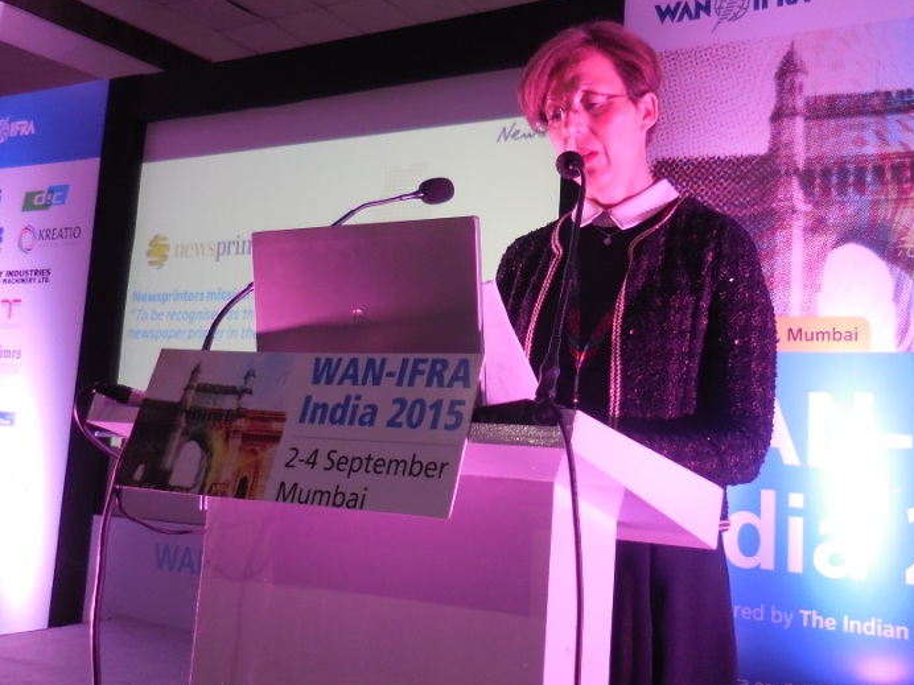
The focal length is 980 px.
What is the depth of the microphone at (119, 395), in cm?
130.0
